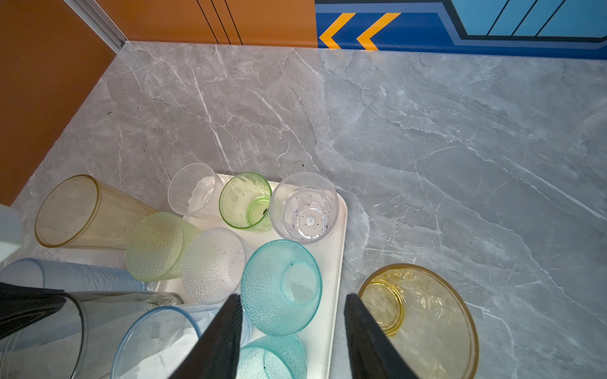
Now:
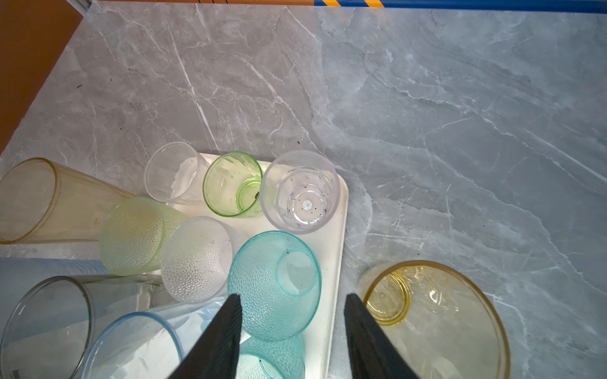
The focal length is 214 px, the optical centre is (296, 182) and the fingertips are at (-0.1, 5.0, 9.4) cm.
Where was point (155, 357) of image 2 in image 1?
[171, 356]
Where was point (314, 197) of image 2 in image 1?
[316, 214]
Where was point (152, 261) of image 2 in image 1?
[170, 269]
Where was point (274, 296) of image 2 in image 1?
[279, 304]
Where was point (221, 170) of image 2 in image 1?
[234, 188]
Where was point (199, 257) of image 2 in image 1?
[212, 266]
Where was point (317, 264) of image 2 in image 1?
[319, 275]
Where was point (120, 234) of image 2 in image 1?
[145, 243]
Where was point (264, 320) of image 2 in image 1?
[271, 321]
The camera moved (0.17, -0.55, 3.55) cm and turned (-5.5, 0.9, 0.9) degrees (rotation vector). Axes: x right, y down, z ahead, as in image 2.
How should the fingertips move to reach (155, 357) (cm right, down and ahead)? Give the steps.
Same point in image 1: (171, 356)
Lens distortion: small
Without the rotation = (171, 356) rotated by (5.5, -0.9, -0.9) degrees = (178, 327)
Shift in y = 327 - 357 = -30 px
Pixels from centre = 327 - 182 = 145 px
Depth = (focal length · move down - pixels from centre · move ahead) / shift = (214 · (-0.55) - 145 · 3.55) / (-30) = (-117.7 - 514.75) / (-30) = -632.45 / (-30) = 21.1 cm
Right of the camera ≈ -13.9 cm
Down from the camera ≈ 16.3 cm
From the fingertips = (right, down, depth) - fingertips = (-13.9, 16.3, 21.1) - (-0.1, 5.0, 9.4) = (-13.8, 11.3, 11.7) cm
Between the fingers? no
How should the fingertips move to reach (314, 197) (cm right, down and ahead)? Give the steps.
Same point in image 1: (316, 214)
Lens distortion: small
Without the rotation = (316, 214) rotated by (5.5, -0.9, -0.9) degrees = (313, 193)
Shift in y = 193 - 197 = -4 px, too small to triangulate
Estimated depth ≈ 30.2 cm
Right of the camera ≈ 2.6 cm
Down from the camera ≈ 1.9 cm
From the fingertips = (right, down, depth) - fingertips = (2.6, 1.9, 30.2) - (-0.1, 5.0, 9.4) = (2.7, -3.1, 20.8) cm
Between the fingers? no
